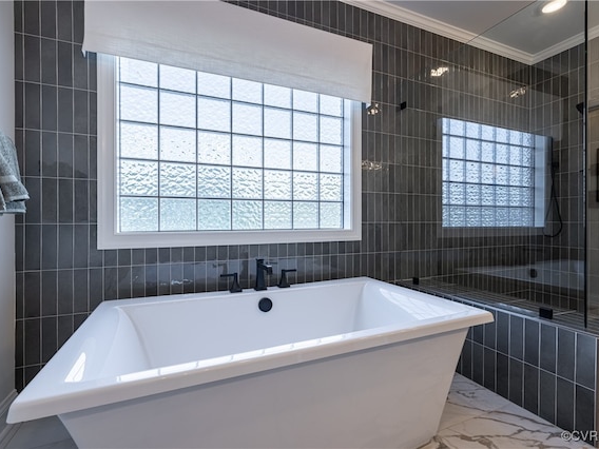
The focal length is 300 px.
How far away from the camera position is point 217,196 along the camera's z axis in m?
2.03

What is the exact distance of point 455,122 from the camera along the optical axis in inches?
107

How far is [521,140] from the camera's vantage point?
2697 millimetres

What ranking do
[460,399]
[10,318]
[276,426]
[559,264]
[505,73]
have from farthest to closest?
[505,73]
[559,264]
[460,399]
[10,318]
[276,426]

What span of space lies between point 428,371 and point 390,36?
2.54 meters

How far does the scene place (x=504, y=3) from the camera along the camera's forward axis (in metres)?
2.51

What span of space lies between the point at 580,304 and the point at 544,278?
735 millimetres

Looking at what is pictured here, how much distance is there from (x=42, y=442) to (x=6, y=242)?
38.3 inches

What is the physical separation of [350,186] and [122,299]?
1.76 m

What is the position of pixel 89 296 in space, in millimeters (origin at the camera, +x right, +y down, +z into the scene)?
(-1206, 414, 1690)

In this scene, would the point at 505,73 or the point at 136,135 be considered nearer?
the point at 136,135

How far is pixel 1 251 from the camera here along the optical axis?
1440 millimetres

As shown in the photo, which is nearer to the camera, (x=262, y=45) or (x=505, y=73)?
(x=262, y=45)

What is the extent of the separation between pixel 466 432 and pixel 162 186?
2153mm

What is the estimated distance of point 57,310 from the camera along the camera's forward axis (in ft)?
5.35

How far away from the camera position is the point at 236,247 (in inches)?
79.6

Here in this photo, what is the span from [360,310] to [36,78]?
2.36 metres

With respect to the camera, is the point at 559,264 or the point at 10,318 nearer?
the point at 10,318

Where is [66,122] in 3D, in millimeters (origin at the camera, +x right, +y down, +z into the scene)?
(-1292, -565, 1635)

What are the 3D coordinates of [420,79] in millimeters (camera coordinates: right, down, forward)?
(1061, -1278, 2696)

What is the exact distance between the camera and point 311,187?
2.37 meters

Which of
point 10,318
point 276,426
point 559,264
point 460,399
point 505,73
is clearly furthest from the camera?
point 505,73

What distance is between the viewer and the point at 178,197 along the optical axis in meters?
1.93
